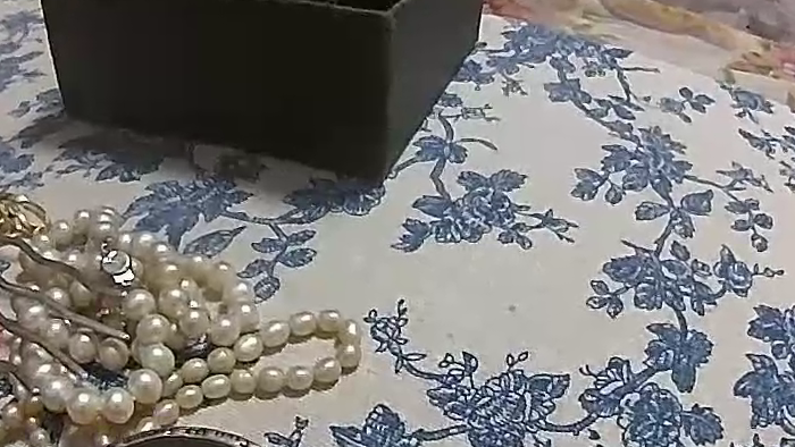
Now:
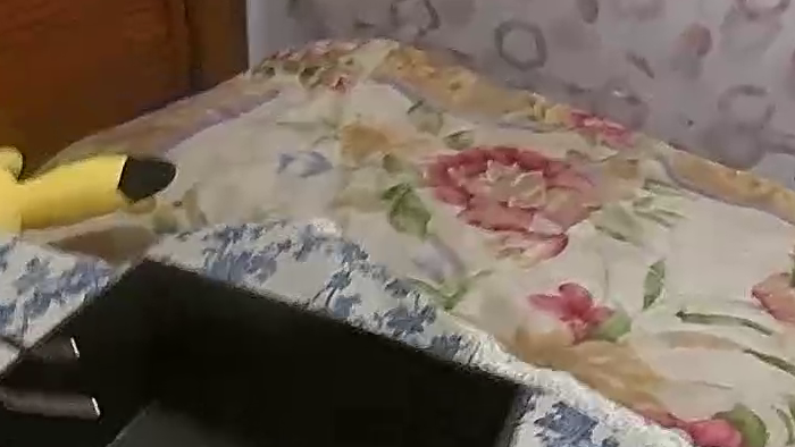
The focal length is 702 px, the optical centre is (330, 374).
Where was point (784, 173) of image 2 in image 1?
[720, 20]
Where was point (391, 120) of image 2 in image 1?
out of view
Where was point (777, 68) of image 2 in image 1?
out of view
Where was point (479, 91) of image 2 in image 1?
out of view
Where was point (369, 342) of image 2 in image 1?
out of view
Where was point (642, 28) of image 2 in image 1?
out of view
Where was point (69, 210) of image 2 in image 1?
hidden
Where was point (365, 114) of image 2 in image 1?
out of view
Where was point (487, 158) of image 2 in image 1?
out of view
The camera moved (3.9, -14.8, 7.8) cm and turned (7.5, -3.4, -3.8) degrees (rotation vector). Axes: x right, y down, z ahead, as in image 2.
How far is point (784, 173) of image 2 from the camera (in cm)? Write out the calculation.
Match in image 1: (720, 20)
Lens distortion: too large to triangulate
Depth ≈ 158.0 cm
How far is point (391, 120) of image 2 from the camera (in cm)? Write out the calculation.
Match in image 1: out of view, so can't triangulate
Depth ≈ 111.1 cm
